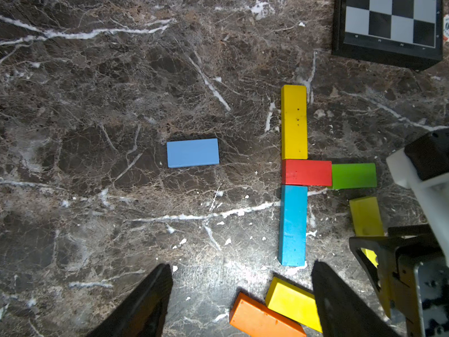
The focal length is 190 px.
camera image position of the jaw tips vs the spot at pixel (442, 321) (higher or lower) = higher
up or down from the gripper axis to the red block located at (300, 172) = down
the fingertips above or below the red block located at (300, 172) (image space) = below
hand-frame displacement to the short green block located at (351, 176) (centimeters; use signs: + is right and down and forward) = (+14.2, +3.3, +14.5)
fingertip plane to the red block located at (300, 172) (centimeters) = 14.2
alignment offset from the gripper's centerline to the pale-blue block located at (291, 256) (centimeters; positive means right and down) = (+6.2, +10.6)
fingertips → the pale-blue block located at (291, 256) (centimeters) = 15.4
